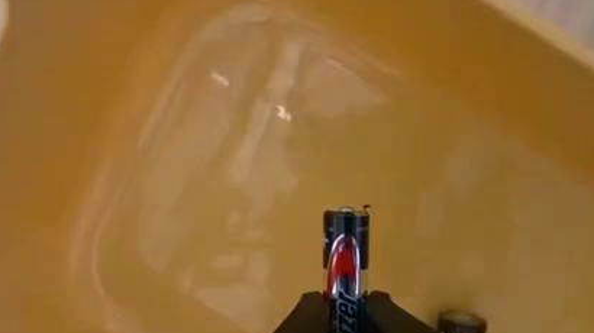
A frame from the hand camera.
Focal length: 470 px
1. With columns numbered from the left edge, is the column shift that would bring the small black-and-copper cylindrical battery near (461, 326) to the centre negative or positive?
Negative.
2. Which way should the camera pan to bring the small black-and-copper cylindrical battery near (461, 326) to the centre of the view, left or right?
Right.
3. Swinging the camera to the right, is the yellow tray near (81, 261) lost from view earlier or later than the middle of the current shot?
Earlier.
